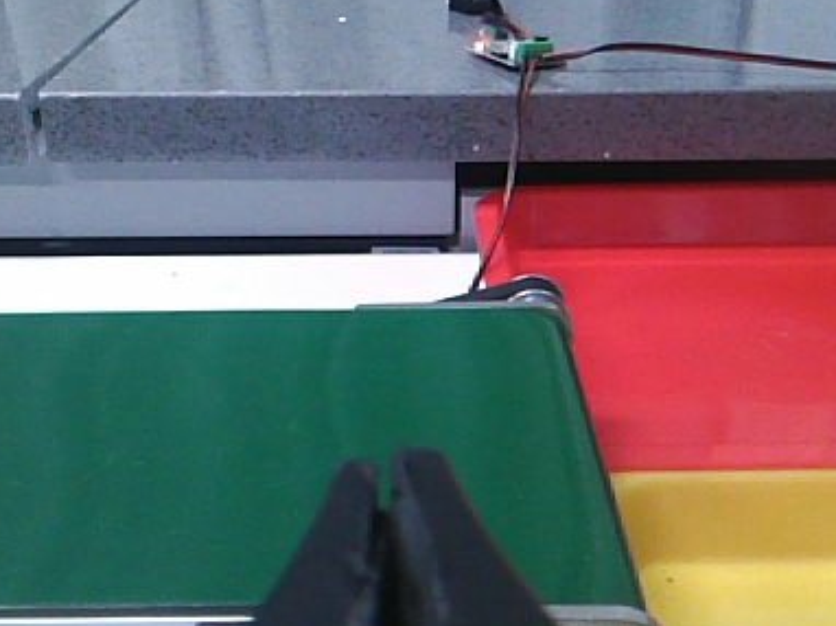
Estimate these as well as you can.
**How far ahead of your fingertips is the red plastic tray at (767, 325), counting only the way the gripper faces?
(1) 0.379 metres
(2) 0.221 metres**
1

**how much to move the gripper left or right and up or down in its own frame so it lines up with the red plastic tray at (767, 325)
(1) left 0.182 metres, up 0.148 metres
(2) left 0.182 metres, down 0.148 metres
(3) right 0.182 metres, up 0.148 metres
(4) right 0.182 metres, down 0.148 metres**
4

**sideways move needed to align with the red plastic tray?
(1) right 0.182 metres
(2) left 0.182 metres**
1

